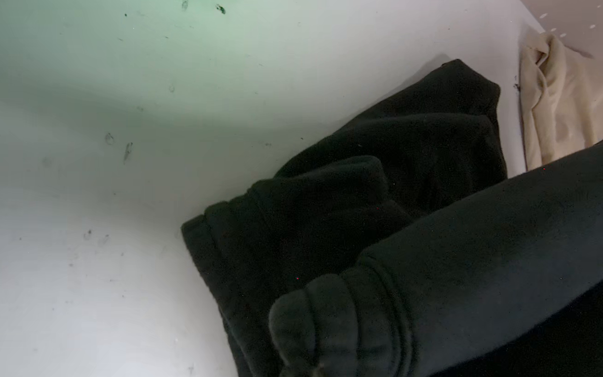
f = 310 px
### What's the z-distance of pixel (456, 122) from the camera in cm? Leave out the unit.
32

### Camera distance of pixel (481, 84) in cm? Leave out the unit.
35

### Checking: how far is pixel (392, 81) from my camera right now in cm? Leave out the unit.
31

### Is pixel (164, 107) more remote from the camera than pixel (71, 111)? (yes/no)
yes

### Quick one: depth of pixel (61, 345) in cm? Leave out the unit.
15

### Please compute the straight-line distance between pixel (61, 345) and pixel (164, 107). Report lengths in cm. Leave out the unit.
13

### At what distance from the camera does pixel (19, 299) appear in cm? Leave out the unit.
14

